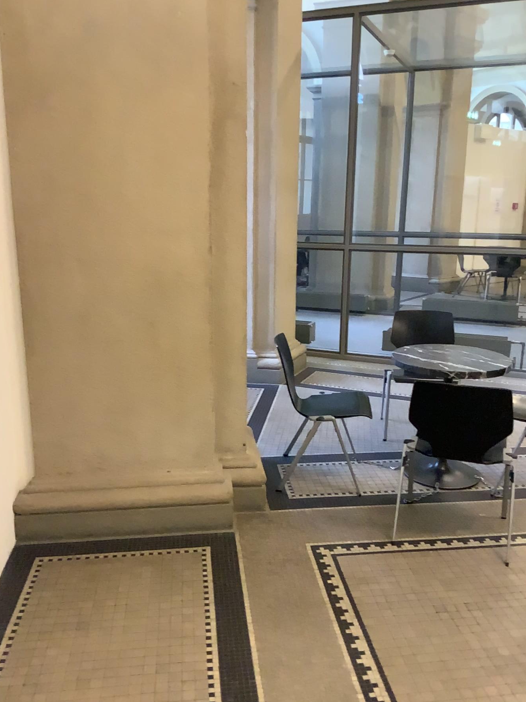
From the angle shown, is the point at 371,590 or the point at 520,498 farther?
the point at 520,498

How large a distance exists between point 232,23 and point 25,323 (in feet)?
5.37

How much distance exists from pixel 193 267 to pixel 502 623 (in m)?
1.93

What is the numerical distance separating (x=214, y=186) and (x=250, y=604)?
1816 millimetres

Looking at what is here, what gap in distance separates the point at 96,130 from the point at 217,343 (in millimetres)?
1112

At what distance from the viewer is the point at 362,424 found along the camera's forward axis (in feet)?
14.5

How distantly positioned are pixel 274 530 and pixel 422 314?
86.1 inches

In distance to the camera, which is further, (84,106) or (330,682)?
(84,106)

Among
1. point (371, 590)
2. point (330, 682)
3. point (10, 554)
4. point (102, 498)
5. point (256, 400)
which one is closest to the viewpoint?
point (330, 682)

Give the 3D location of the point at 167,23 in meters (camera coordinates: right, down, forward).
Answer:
(-0.40, -1.36, 2.62)

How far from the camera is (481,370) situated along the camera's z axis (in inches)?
132

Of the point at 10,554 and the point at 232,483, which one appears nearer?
the point at 10,554

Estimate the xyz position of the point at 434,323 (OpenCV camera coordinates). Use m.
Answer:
(1.20, -0.19, 4.42)

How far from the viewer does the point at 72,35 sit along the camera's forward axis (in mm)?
2584

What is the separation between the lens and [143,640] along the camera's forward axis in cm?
229

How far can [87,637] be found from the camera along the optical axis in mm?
2304

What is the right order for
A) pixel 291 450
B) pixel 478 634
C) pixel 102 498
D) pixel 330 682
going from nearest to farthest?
1. pixel 330 682
2. pixel 478 634
3. pixel 102 498
4. pixel 291 450

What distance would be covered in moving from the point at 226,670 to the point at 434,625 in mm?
808

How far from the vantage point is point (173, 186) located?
277cm

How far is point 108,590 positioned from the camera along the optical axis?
258cm

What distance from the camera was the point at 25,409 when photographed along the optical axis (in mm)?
2923

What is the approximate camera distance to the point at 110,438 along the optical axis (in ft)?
9.87

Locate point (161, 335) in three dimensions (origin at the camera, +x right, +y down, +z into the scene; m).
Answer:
(-0.47, -0.07, 2.93)
